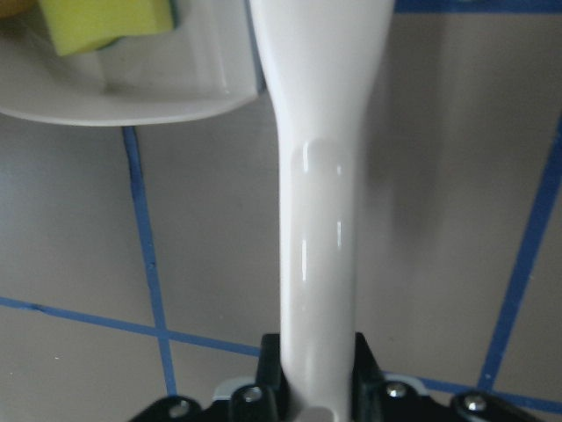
Question: Next: point (454,343) or point (284,247), which is closer to the camera?
Answer: Point (284,247) is nearer.

Question: Estimate depth: point (92,130).
Answer: Maybe 25.7 centimeters.

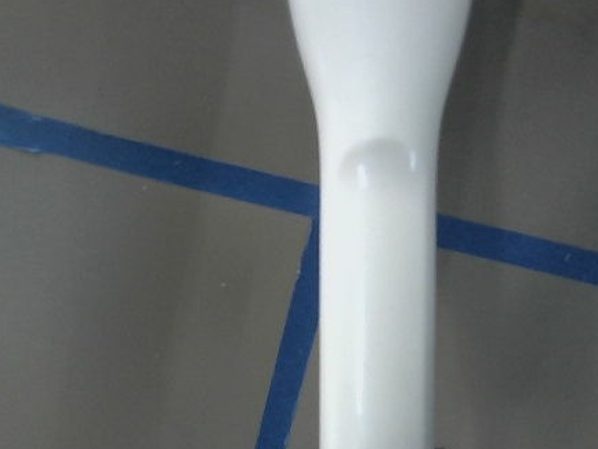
Question: Next: point (185,370) or point (369,107), which is closer to the camera?
Answer: Point (369,107) is nearer.

Question: Estimate depth: point (149,241).
Answer: Maybe 19.1 centimeters.

